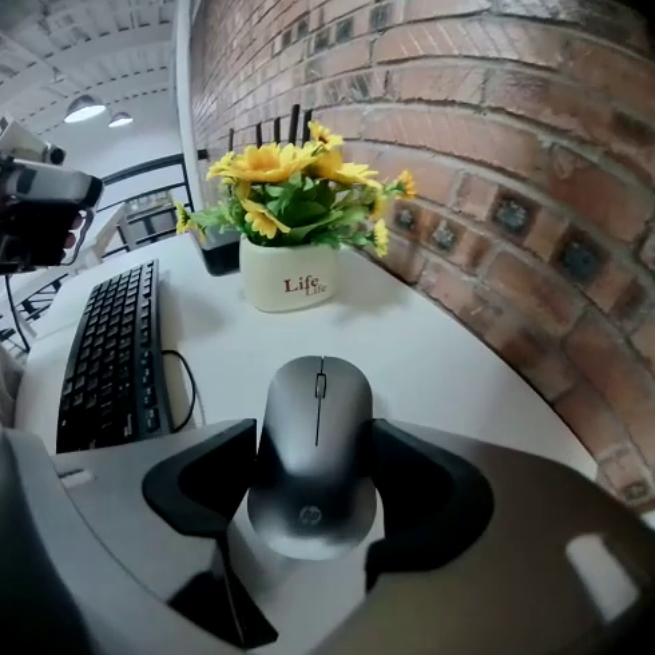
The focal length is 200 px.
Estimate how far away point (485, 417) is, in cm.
14.7
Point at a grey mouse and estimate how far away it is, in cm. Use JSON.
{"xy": [312, 453], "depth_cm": 7.6}
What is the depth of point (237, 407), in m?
0.16
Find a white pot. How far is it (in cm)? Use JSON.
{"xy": [285, 277], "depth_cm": 20.4}
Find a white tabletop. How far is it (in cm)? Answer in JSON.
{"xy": [459, 352], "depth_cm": 20.0}
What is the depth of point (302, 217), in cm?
16.3
